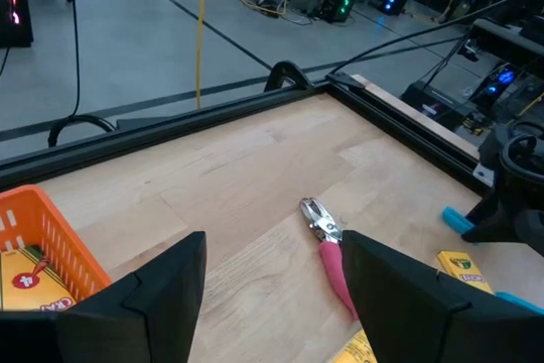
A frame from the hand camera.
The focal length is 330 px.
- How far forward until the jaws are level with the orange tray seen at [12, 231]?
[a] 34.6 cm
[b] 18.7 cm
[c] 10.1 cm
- [c]
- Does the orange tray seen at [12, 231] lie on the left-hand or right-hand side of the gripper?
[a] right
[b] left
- [b]
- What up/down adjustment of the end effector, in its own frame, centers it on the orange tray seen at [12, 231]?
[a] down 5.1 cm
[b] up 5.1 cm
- [a]
